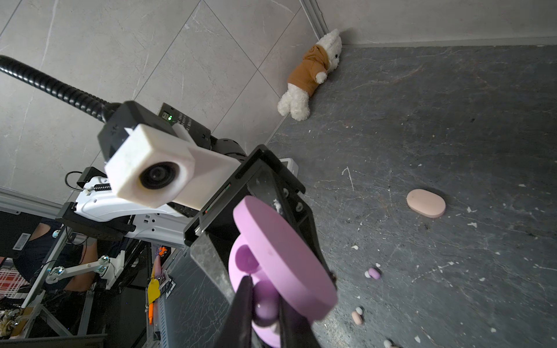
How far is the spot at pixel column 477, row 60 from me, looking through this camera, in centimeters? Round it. about 43 centimeters
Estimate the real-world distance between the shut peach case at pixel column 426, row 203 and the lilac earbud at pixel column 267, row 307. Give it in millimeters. about 413 millimeters
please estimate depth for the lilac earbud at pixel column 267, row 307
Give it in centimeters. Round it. about 8 centimeters
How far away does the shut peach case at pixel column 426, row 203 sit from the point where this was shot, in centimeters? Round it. about 37 centimeters
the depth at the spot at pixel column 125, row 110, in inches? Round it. about 4 inches
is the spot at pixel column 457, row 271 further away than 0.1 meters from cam yes
